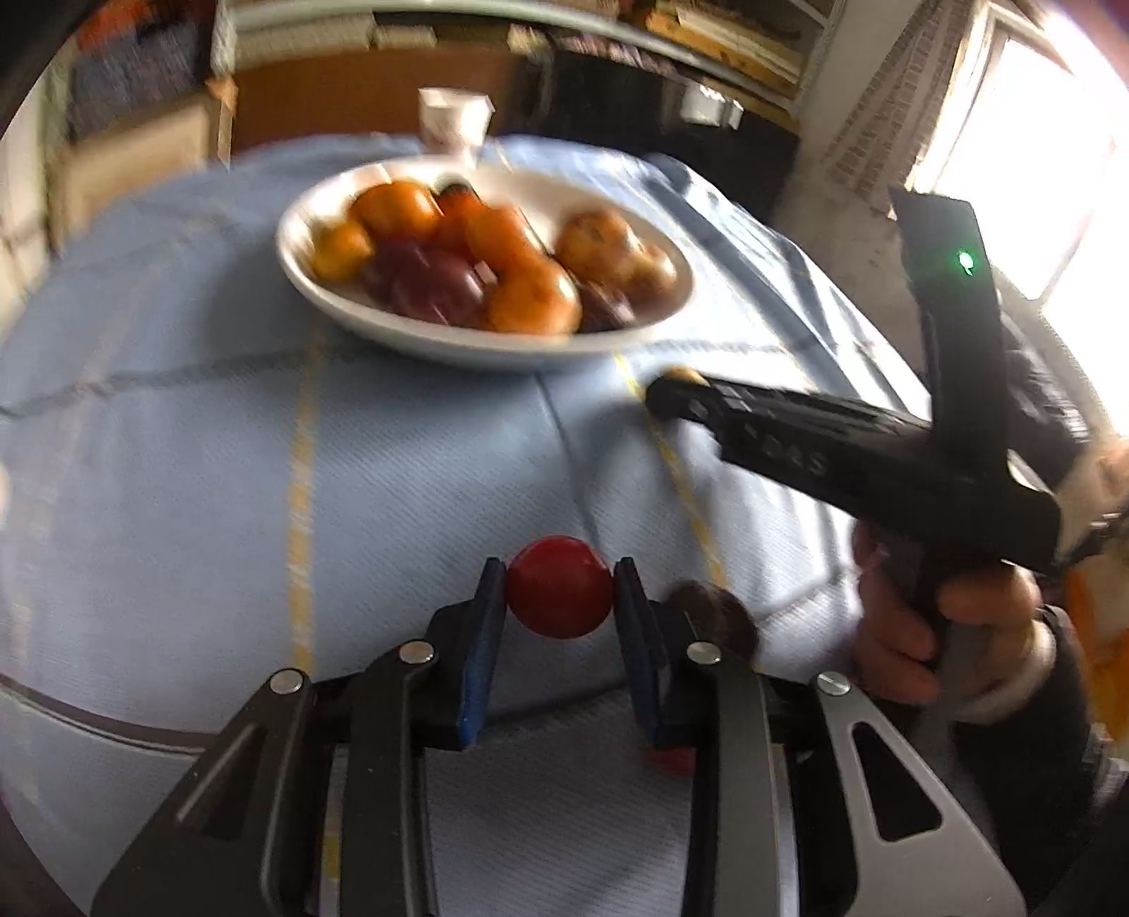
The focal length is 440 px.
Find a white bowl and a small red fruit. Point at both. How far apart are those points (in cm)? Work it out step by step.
White bowl: at (547, 199), depth ≈ 31.2 cm
Small red fruit: at (558, 587), depth ≈ 11.3 cm
Difference in the image plane ≈ 25.3 cm
Depth difference = 31.2 − 11.3 = 19.9 cm
Distance = √(difference in the image plane² + depth difference²) = √(25.3² + 19.9²) = 32.2 cm
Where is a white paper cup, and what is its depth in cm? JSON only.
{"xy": [452, 116], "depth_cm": 31.1}
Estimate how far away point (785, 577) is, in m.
0.174
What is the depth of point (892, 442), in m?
0.093
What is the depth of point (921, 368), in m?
1.001
